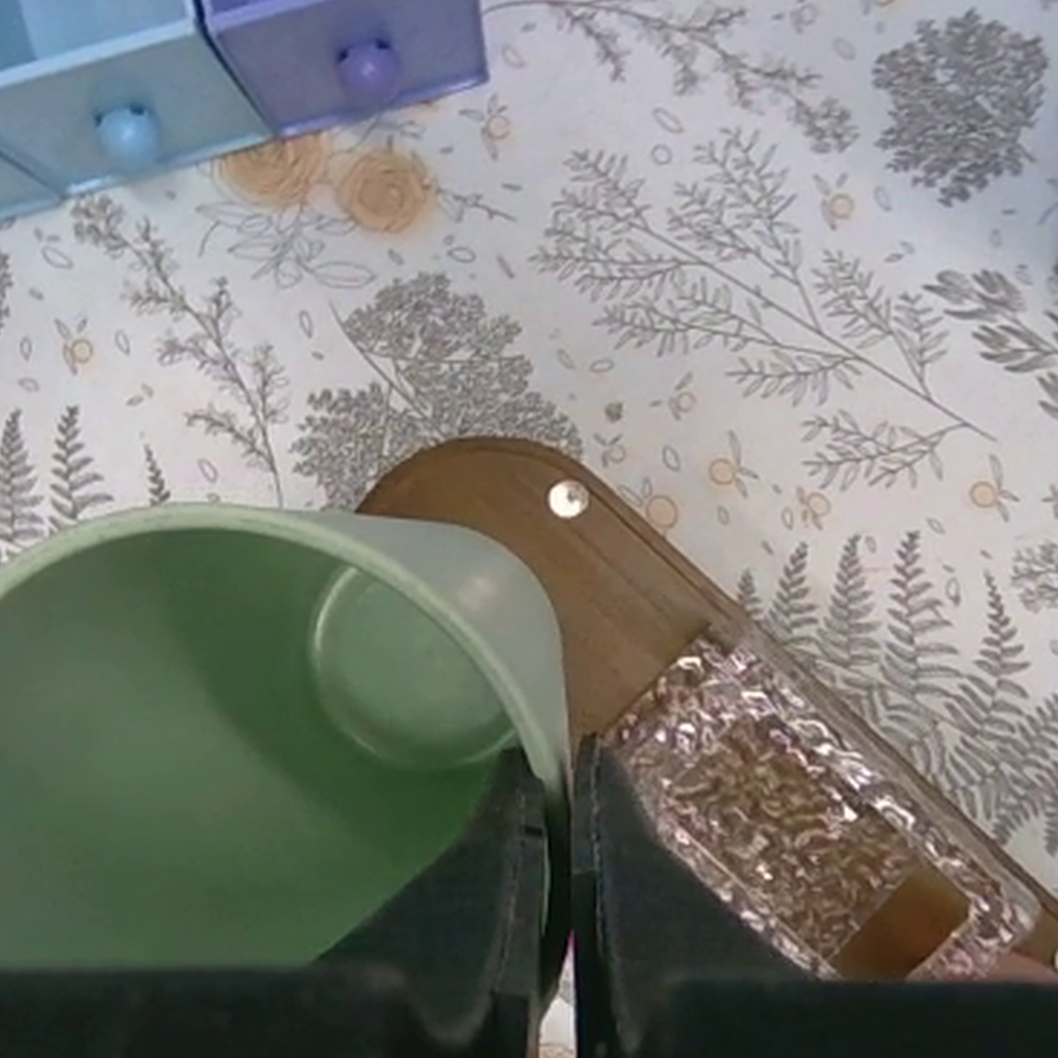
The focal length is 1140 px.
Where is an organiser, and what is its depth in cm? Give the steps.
Pixel: (338, 18)
Edges: (209, 30), (475, 0)
Span in the image = sqrt((475 - 209)^2 + (30 - 0)^2) = 268 px
Real span ≈ 7.5 cm
Depth = focal length * real span / span in the image = 1140 * 7.5 / 268 = 31.9 cm
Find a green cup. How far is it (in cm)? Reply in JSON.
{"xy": [200, 727], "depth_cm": 18.8}
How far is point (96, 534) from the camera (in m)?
0.13
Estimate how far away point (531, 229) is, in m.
0.38
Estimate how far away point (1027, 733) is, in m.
0.38
